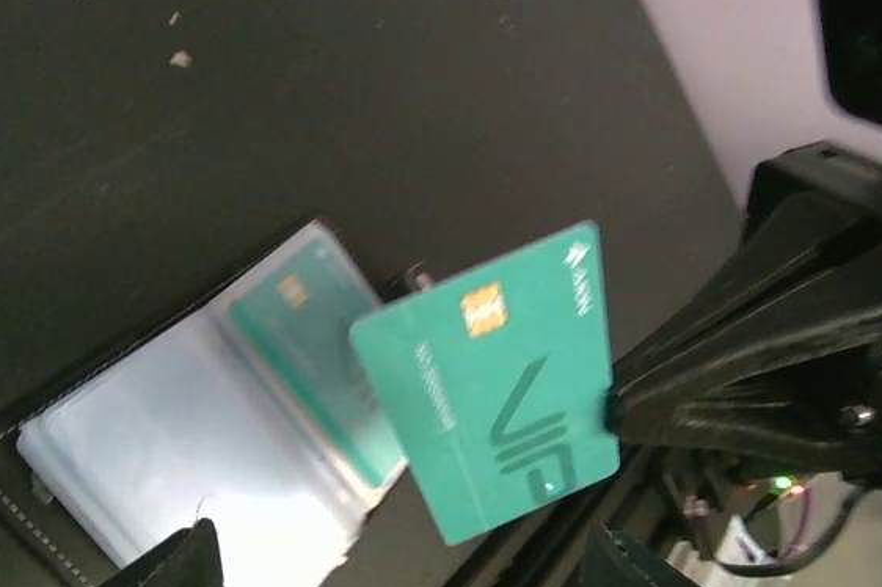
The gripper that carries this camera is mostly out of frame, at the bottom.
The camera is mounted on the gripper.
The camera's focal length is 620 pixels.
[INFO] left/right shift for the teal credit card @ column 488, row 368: Right by 1.9 cm
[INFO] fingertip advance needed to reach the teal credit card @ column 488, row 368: 5.0 cm
